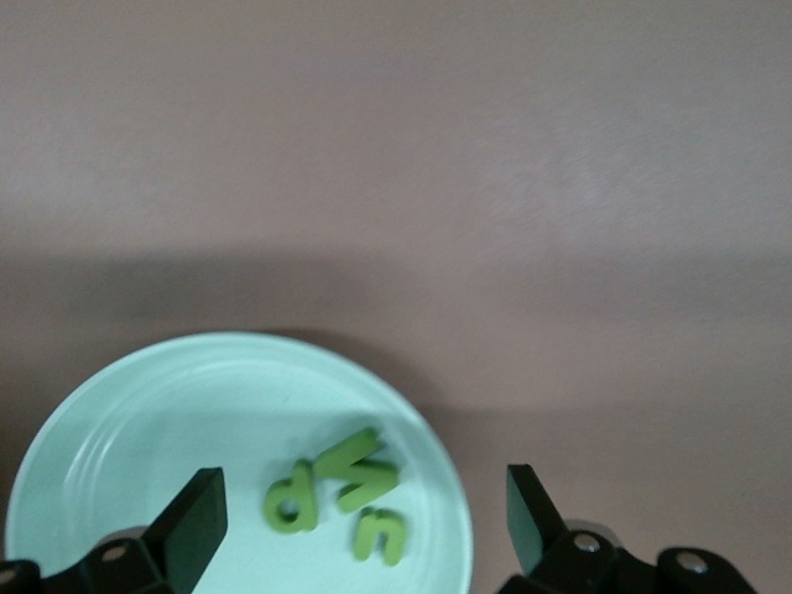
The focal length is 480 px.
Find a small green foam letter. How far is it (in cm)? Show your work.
Location: (290, 501)
Opposite edges: (263, 502), (313, 494)
Size in pixels = √((313 − 263)² + (502 − 494)²) = 51 px
Real size ≈ 2.4 cm
Depth = focal length × real size / size in pixels = 480 × 2.4 / 51 = 22.6 cm
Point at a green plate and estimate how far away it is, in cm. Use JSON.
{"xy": [251, 405], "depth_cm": 21.6}
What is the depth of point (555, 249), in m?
0.22
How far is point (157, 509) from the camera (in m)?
0.22
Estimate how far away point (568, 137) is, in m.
0.21
